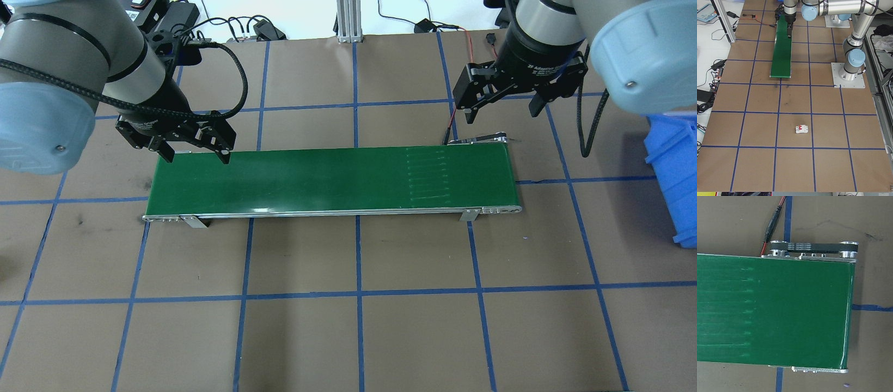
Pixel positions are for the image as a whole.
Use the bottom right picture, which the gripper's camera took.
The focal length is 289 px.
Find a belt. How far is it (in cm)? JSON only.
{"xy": [746, 311], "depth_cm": 40.2}
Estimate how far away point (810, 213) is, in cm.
45.9
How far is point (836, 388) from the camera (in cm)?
48.8
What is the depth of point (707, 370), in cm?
48.1
